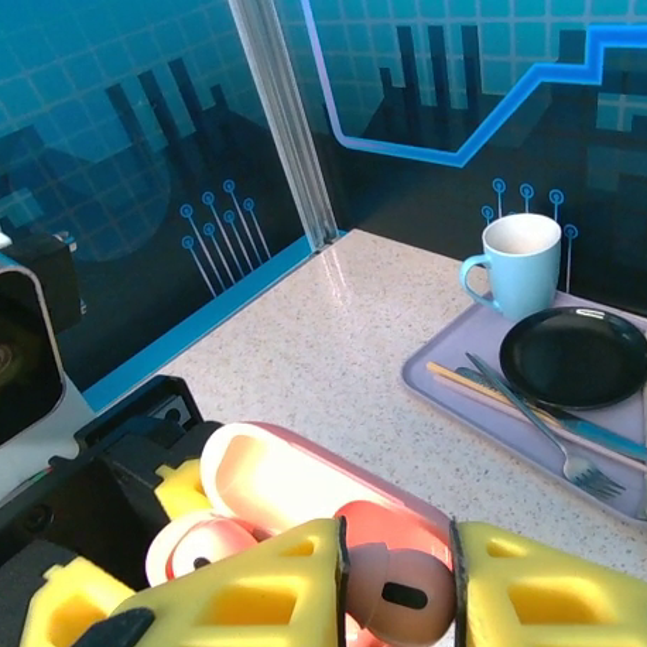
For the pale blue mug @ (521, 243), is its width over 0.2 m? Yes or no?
No
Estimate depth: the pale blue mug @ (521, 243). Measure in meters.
0.624 m
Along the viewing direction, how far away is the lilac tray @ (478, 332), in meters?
0.644 m
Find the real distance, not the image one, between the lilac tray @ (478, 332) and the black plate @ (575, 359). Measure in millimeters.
119 mm
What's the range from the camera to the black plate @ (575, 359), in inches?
22.6 in
